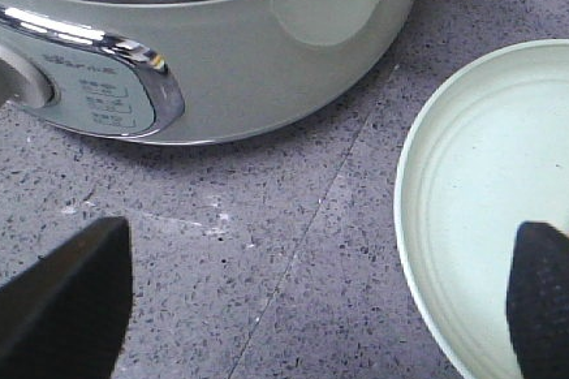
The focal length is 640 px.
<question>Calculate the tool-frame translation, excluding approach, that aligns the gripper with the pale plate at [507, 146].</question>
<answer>right 0.095 meters, down 0.069 meters</answer>
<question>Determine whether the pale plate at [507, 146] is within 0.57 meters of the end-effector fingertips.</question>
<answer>yes</answer>
